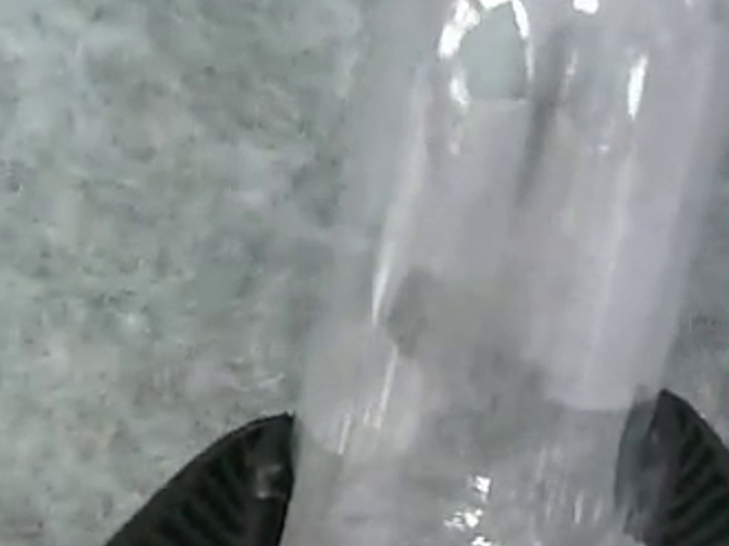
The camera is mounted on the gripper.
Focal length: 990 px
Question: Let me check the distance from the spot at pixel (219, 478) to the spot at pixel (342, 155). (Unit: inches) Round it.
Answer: 2 inches

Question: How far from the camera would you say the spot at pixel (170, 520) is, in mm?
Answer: 107 millimeters

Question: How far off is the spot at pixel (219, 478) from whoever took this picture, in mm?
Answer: 116 millimeters

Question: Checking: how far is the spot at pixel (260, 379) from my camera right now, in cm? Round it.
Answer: 15 centimeters

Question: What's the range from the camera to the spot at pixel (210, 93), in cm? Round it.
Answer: 14 centimeters

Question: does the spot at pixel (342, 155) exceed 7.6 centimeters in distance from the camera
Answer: yes

